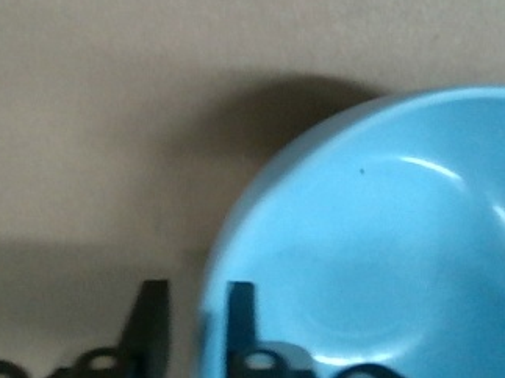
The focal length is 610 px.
Prompt: to get to the blue bowl at (479, 261), which way does the gripper go and how far on each axis
Response: right by 87 mm, then up by 14 mm, then forward by 25 mm

